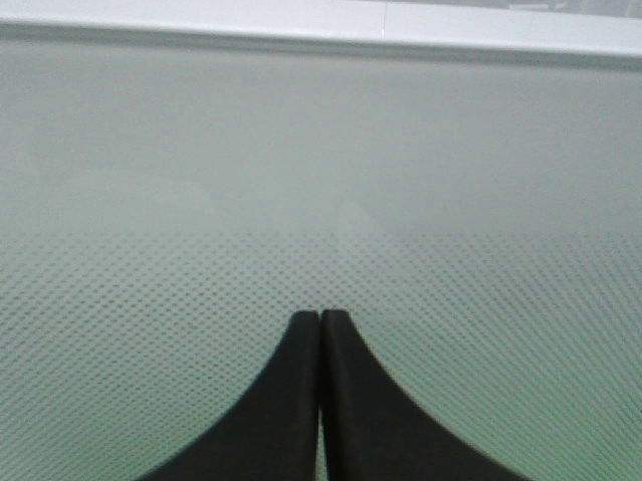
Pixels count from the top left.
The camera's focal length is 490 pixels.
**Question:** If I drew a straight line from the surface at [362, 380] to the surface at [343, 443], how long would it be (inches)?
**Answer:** 0.7

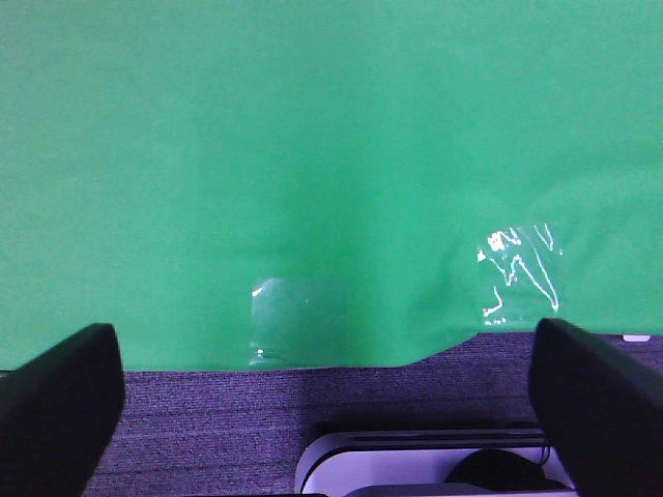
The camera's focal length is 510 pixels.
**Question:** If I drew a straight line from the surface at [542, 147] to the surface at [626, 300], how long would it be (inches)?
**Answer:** 4.8

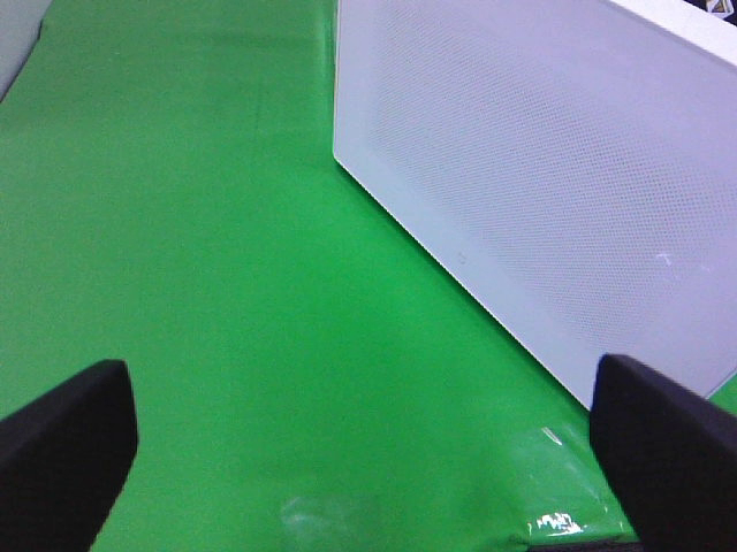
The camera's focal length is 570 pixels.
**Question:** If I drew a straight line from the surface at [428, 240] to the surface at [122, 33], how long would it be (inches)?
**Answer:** 19.7

